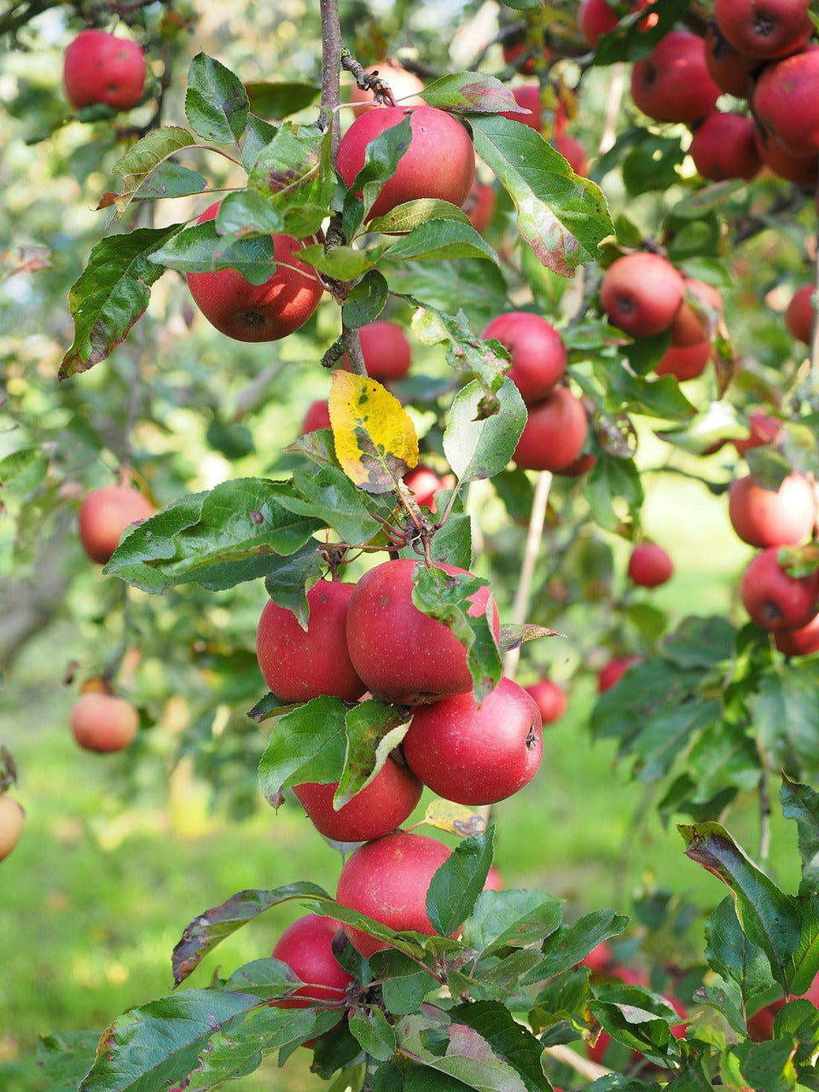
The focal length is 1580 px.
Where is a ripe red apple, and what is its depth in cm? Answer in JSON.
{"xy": [408, 636], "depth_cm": 72.2}
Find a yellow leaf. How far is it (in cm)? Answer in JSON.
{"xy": [370, 432], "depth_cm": 75.6}
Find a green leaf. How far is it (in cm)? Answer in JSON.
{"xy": [213, 537], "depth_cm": 72.3}
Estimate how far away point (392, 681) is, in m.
0.732
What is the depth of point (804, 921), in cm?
77.3
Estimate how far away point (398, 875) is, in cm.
79.8
